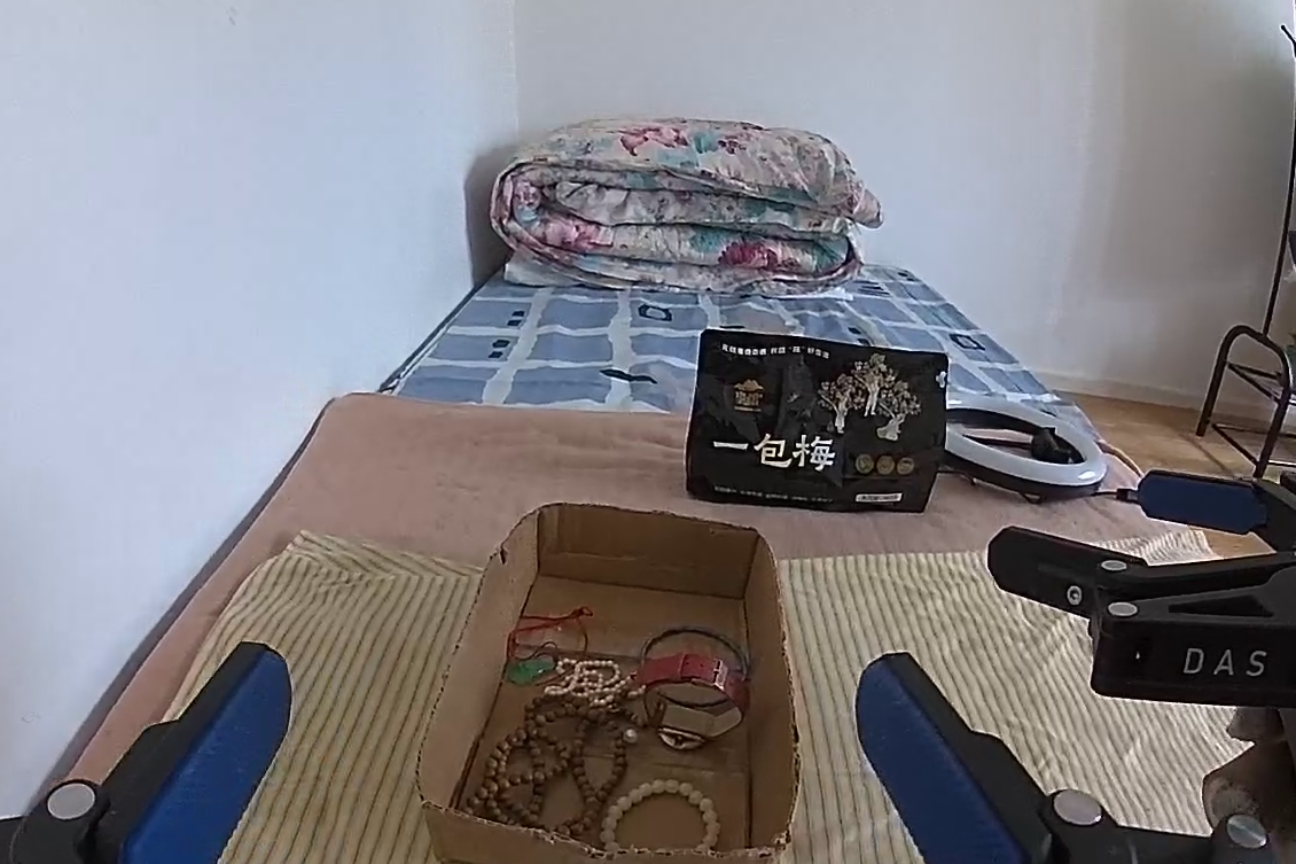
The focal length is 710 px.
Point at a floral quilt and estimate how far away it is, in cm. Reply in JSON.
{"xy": [693, 205], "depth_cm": 125.9}
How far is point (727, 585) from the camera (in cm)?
49.5
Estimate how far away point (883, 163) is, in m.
1.58
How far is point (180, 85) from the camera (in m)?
0.42
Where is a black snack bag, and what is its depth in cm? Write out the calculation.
Pixel: (807, 422)
Edges: (809, 506), (825, 341)
Apparent size = √((825 − 809)² + (506 − 341)²) = 166 px
Physical size ≈ 14.7 cm
Distance from the camera = focal length × physical size ÷ apparent size = 710 × 14.7 ÷ 166 = 62.9 cm
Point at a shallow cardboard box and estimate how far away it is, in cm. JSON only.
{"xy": [649, 573], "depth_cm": 50.4}
